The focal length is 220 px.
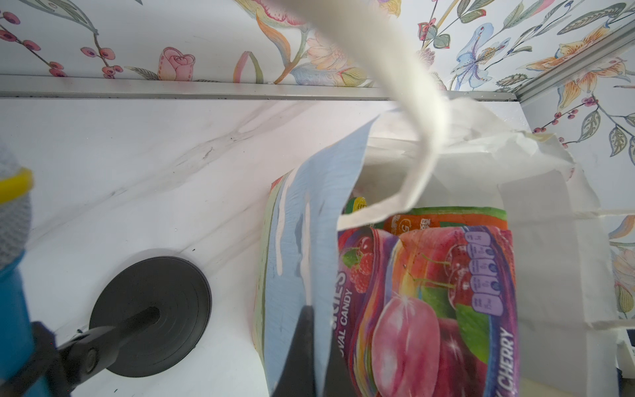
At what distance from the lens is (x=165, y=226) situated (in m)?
0.28

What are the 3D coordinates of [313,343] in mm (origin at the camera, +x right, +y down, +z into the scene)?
(-1, 46, 73)

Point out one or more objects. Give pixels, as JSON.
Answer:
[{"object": "cord handle", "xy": [406, 86]}]

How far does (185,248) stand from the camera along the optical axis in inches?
11.12

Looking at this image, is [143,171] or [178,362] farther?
[143,171]

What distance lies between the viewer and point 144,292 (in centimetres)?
24.6

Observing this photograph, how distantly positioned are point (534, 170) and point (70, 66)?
512 mm

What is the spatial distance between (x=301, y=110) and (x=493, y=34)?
0.42 metres

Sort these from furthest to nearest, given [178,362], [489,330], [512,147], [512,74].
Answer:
[512,74] → [178,362] → [512,147] → [489,330]

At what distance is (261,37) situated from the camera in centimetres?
32.5

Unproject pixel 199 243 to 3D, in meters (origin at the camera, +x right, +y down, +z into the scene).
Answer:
(-0.149, 0.061, 0.289)

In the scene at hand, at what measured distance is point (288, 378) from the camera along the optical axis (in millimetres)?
61

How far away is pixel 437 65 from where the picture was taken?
0.49 m

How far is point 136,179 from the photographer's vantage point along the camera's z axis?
283mm

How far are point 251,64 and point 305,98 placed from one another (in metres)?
0.10

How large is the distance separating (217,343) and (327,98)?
0.40 metres

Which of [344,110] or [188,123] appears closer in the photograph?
[188,123]

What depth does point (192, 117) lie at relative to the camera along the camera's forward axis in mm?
326
